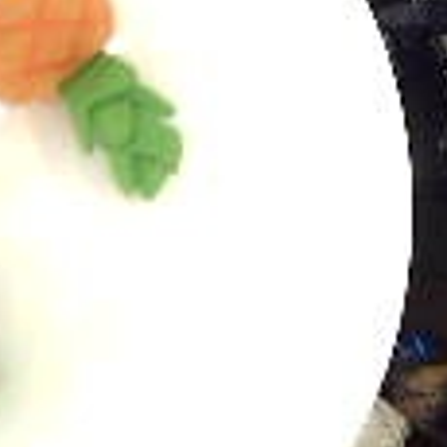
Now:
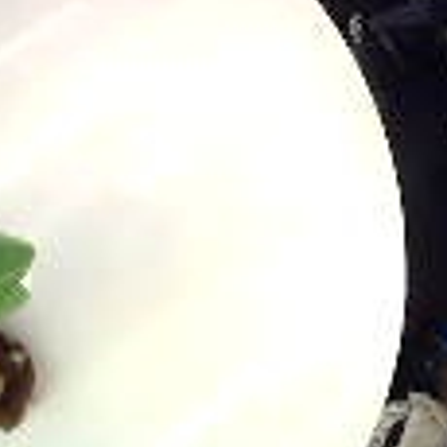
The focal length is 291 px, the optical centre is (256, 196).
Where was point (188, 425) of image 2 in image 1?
[164, 430]
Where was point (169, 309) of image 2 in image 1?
[156, 296]
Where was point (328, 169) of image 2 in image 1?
[349, 156]
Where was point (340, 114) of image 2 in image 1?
[366, 100]
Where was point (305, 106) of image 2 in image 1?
[333, 84]
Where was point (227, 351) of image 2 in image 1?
[218, 350]
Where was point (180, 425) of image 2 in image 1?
[156, 430]
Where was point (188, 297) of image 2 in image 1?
[181, 284]
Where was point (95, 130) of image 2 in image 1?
hidden
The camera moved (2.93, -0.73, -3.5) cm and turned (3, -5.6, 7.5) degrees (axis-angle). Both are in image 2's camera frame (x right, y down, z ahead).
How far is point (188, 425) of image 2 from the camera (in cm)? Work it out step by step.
In image 1: (164, 430)
Lens distortion: too large to triangulate
Depth by eye ≈ 19.5 cm
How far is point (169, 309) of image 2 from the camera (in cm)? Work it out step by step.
In image 1: (156, 296)
Lens distortion: too large to triangulate
Depth by eye ≈ 20.4 cm
